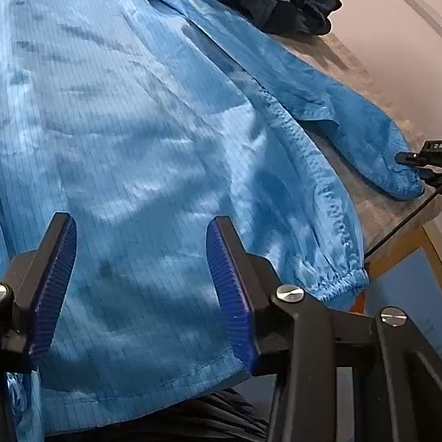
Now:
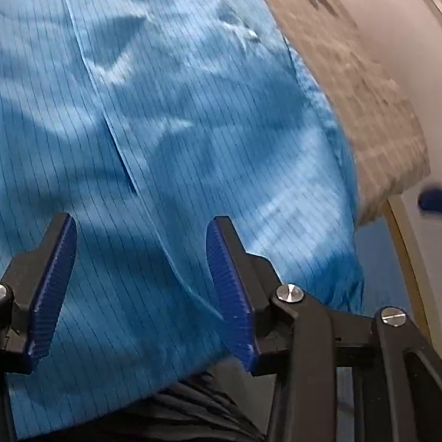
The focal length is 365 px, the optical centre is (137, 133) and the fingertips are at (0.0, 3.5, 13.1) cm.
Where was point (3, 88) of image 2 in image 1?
[68, 190]
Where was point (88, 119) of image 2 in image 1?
[131, 207]
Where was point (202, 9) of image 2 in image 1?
[220, 97]
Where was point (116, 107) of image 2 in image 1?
[152, 195]
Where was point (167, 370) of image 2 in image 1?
[196, 382]
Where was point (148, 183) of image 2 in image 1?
[181, 241]
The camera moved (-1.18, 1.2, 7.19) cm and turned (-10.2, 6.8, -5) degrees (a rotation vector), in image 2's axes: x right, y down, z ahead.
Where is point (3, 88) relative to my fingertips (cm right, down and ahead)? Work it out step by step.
In image 1: (68, 190)
Lens distortion: too large to triangulate
Estimated depth ≈ 17.1 cm
Right of the camera ≈ -6.6 cm
Down from the camera ≈ -2.2 cm
From the fingertips = (right, down, depth) − fingertips = (-6.6, -2.2, 17.1) − (0.0, 3.5, 13.1) = (-6.6, -5.7, 4.0) cm
Is that point where the fingertips would close? no
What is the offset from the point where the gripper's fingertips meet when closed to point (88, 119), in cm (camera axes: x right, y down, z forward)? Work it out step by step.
In image 1: (131, 207)
Lens distortion: too large to triangulate
Estimated depth ≈ 18.9 cm
Right of the camera = (x − centre x) × depth ÷ focal length = (88 − 137) × 18.9 ÷ 365 = -2.5 cm
Down from the camera = (y − centre y) × depth ÷ focal length = (119 − 133) × 18.9 ÷ 365 = -0.7 cm
From the fingertips = (right, down, depth) − fingertips = (-2.5, -0.7, 18.9) − (0.0, 3.5, 13.1) = (-2.5, -4.2, 5.8) cm
Is that point where the fingertips would close? no
